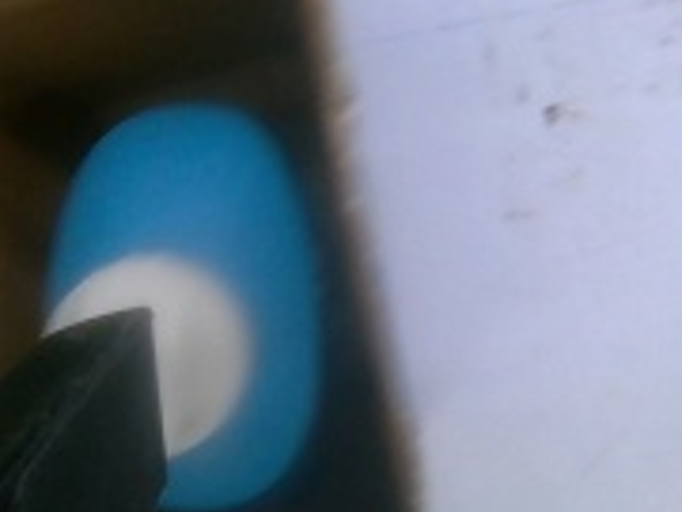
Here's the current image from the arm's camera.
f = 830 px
**i need the depth for point <619, 358>
Use cm. No need to be exact.**
Depth: 32 centimeters.

**i need the depth for point <502, 237>
Use cm. No need to be exact.**
Depth: 32 centimeters.

**i need the depth for point <145, 1>
Use cm. No need to be exact.**
Depth: 20 centimeters.

**i need the depth for point <214, 225>
Use cm. No need to be exact.**
Depth: 17 centimeters.

**i need the depth for point <142, 180>
Use cm. No need to be exact.**
Depth: 18 centimeters.

